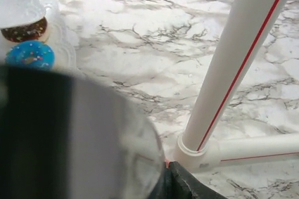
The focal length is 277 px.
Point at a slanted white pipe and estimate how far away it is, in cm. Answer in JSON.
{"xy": [238, 53], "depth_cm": 16.7}
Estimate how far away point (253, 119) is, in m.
0.364
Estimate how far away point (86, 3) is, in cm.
47.3
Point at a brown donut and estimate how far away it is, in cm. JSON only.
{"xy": [25, 31], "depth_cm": 35.1}
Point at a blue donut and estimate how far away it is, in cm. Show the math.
Pixel: (29, 55)
Edge pixels: (10, 51), (54, 57)
Apparent size = √((54 − 10)² + (57 − 51)²) = 44 px
Physical size ≈ 5.2 cm
Distance = focal length × physical size / apparent size = 277 × 5.2 / 44 = 32.7 cm
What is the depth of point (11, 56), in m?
0.332
